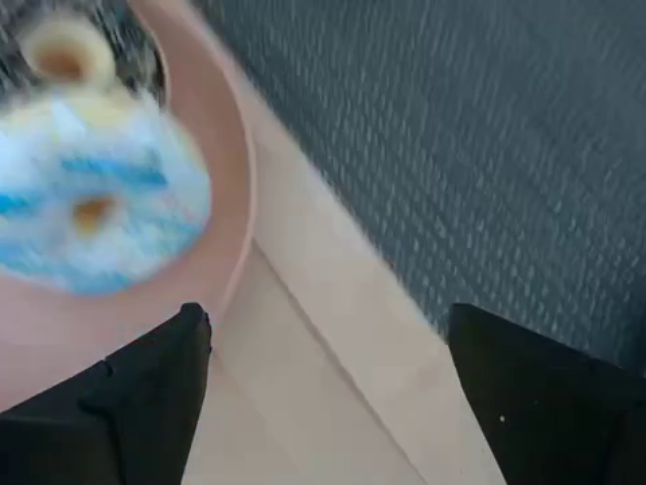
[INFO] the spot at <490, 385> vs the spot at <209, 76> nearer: The spot at <490, 385>.
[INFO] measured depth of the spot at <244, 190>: 18 cm.
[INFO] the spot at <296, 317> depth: 19 cm.
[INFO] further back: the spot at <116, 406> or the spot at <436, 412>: The spot at <436, 412>.
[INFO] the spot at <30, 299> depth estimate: 17 cm.
